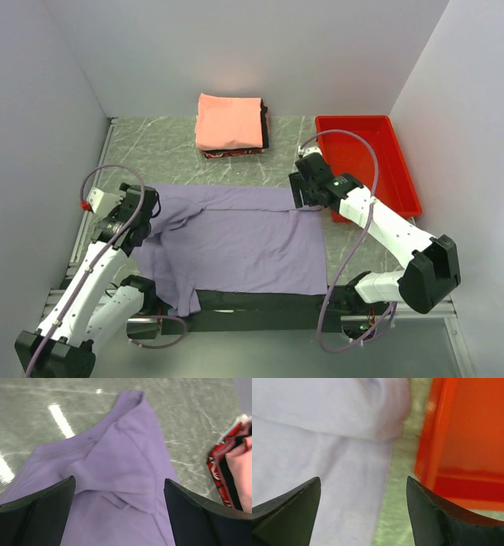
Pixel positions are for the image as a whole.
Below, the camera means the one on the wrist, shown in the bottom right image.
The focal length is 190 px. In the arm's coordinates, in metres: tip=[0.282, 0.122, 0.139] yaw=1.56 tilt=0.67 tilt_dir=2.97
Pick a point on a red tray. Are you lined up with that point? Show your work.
Red tray: pixel (472, 415)
Where the gripper would land if lowered straight down: (355, 451)
Offset right in the image ≈ 0.176 m
Offset up in the image ≈ 0.050 m
Image right, in the arm's axes = (cos(yaw), sin(yaw)) = (cos(1.56), sin(1.56)) = (0.011, 1.000)
Image up, in the arm's axes = (-sin(yaw), cos(yaw)) = (-1.000, 0.011)
Move = offset right · image right + offset up · image up = 0.176 · (0.011, 1.000) + 0.050 · (-1.000, 0.011) = (-0.048, 0.177) m
New position = tip + move = (0.282, 0.122) + (-0.048, 0.177) = (0.234, 0.299) m
Distance to move = √((-0.048)² + 0.177²) = 0.183 m
Lined up (within 0.02 m)? 0.183 ≥ 0.02, so no
